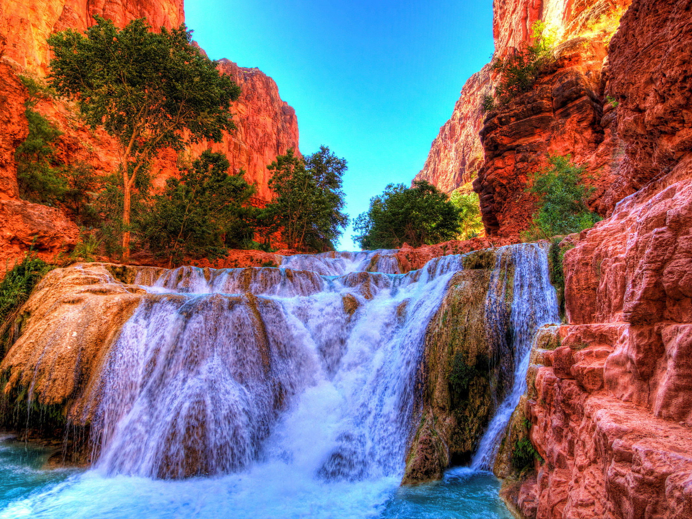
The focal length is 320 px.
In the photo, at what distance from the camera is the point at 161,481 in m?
5.11

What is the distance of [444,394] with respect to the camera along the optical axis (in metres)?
6.34

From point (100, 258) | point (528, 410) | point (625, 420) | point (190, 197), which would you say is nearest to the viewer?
point (625, 420)

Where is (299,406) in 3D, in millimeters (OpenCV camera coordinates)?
(-1039, 3238, 6918)

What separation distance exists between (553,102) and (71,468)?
25.1 m

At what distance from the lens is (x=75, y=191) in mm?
15270

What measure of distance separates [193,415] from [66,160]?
67.9ft

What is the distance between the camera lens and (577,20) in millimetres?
22650

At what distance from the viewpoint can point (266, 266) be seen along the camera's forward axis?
1692 cm

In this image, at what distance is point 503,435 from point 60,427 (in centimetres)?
834

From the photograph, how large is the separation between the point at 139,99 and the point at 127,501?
15.4m

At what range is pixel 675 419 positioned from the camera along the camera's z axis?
227cm

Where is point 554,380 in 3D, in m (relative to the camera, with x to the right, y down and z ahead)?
(2.33, 1.36, 3.68)

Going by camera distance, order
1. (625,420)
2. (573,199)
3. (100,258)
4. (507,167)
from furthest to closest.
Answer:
1. (507,167)
2. (573,199)
3. (100,258)
4. (625,420)

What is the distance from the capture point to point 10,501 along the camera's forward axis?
436 centimetres

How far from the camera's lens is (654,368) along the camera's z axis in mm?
2579

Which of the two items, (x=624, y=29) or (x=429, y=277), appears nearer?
(x=624, y=29)

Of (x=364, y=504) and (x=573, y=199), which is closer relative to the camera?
(x=364, y=504)

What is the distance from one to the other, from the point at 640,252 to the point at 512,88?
72.7 ft

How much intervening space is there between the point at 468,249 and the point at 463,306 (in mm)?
9748

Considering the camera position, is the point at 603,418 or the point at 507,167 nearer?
the point at 603,418

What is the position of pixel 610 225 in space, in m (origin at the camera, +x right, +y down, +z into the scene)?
(3.64, -0.47, 4.56)

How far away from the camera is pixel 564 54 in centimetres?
1900
